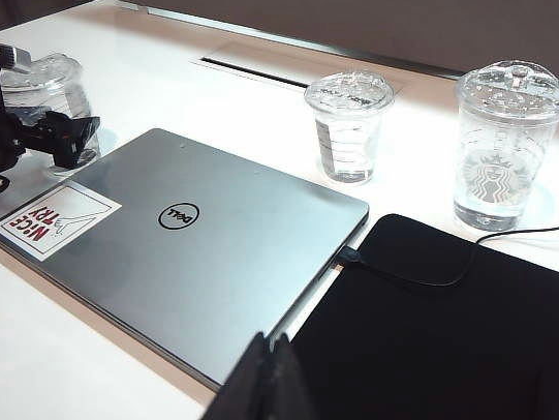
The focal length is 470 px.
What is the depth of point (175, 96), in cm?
74.4
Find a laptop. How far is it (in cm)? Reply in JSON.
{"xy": [191, 243], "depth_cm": 44.5}
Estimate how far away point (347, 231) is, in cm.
45.3
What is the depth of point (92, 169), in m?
0.550
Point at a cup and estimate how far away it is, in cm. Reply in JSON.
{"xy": [513, 101], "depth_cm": 39.2}
